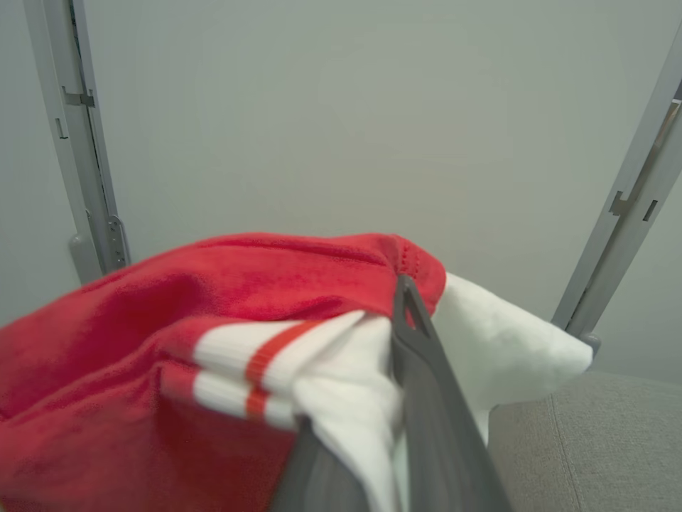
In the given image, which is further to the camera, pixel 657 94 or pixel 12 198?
pixel 12 198

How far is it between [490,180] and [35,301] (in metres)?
0.891

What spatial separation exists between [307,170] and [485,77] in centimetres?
34.3

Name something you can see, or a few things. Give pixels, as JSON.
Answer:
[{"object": "fabric", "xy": [220, 341]}]

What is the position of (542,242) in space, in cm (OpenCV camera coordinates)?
(35.8, -2.5, 59.0)

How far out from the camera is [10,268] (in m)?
0.661

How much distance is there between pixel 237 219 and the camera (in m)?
0.790

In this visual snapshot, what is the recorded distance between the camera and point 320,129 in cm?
65.1

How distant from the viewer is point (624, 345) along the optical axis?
0.601 meters

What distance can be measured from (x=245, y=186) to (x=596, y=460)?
71.6cm

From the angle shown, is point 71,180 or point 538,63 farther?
point 71,180

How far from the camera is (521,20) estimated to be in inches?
19.19

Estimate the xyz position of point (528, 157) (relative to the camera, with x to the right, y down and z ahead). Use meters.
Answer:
(0.305, -0.162, 0.551)

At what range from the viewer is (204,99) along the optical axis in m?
0.704

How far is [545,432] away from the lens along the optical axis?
321 mm

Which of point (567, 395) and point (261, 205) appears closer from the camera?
point (567, 395)

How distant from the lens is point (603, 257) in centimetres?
56.7

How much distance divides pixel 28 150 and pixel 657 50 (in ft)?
3.298
